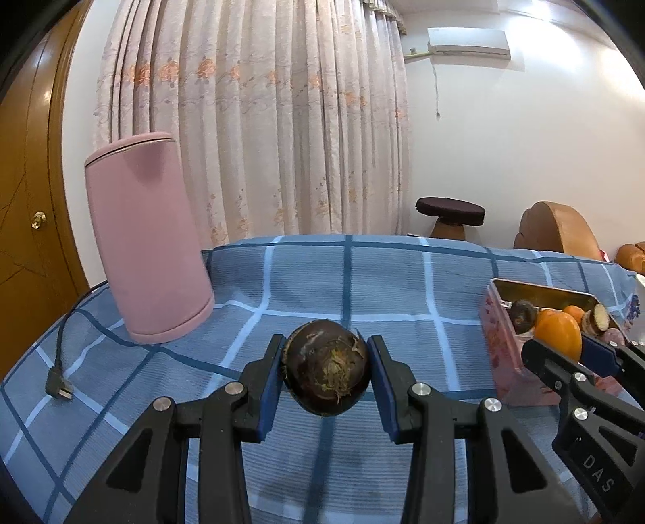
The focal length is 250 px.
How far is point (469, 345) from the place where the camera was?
219mm

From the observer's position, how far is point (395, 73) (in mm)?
1618

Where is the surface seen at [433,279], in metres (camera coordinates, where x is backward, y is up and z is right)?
(-0.293, -0.002, 0.138)

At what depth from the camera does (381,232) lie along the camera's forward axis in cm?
212.2

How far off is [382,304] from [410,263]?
0.221 feet

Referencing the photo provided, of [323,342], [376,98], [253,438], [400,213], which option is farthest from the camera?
[400,213]

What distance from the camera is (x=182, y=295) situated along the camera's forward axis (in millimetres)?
248

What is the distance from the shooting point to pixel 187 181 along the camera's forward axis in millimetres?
793

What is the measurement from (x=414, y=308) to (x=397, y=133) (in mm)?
2163

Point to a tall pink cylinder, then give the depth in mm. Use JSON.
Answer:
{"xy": [149, 242], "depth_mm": 205}

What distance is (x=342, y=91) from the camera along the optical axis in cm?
123.3

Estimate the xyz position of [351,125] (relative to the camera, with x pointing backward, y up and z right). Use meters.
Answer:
(-1.416, 1.004, 0.176)

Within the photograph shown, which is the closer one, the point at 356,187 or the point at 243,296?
the point at 243,296

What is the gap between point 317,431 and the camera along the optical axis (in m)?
0.155

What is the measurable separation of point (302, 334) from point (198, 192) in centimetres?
94.2

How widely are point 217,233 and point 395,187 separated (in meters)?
1.706

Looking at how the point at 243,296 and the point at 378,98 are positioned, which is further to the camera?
the point at 378,98

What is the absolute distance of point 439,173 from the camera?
7.063ft

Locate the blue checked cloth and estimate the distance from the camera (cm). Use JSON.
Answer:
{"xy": [347, 281], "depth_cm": 30.4}
